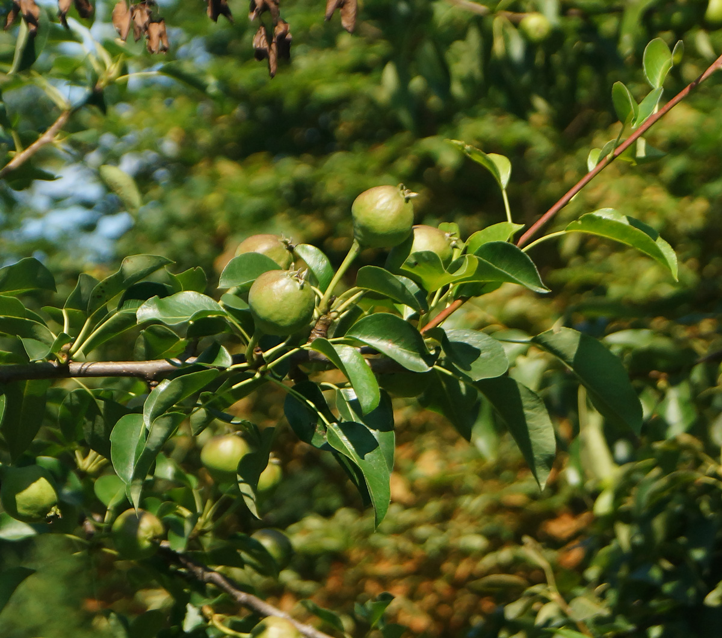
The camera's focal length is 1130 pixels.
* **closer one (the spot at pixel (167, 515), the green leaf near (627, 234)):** the green leaf near (627, 234)
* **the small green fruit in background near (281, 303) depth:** 20 inches
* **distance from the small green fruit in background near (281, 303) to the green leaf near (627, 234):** 7 inches
